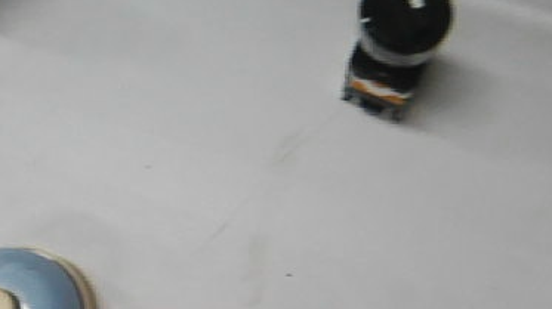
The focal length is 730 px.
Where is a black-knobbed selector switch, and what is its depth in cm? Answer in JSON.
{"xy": [404, 8], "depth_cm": 27.1}
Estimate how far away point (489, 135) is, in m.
0.327
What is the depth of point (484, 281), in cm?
31.1
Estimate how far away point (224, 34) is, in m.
0.343
